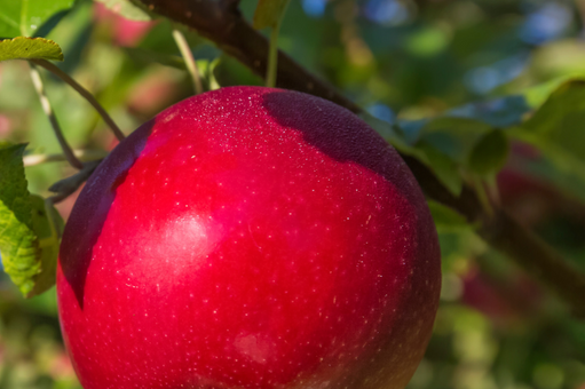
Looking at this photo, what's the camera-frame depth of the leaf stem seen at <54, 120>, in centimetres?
27.6 cm

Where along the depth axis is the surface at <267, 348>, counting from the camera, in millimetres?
220 mm

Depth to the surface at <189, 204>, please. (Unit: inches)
8.8 in

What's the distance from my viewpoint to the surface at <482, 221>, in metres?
0.306 m

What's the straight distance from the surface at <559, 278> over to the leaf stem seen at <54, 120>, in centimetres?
14.7 cm

